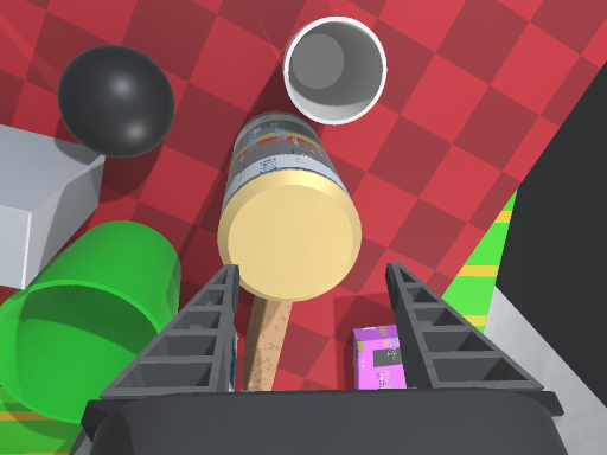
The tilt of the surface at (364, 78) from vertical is 4°.
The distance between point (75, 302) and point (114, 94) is 0.15m.
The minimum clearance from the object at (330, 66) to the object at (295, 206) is 0.01m.
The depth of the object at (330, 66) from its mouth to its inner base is 0.07m.
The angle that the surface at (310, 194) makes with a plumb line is 89°.
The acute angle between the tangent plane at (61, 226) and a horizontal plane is 90°.
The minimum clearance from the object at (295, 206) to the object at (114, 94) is 0.04m.
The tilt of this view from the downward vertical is 23°.
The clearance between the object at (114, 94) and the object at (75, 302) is 0.05m.
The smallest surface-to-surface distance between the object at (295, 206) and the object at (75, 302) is 0.06m.
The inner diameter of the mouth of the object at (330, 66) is 0.04m.
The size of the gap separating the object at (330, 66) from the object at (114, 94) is 0.06m.
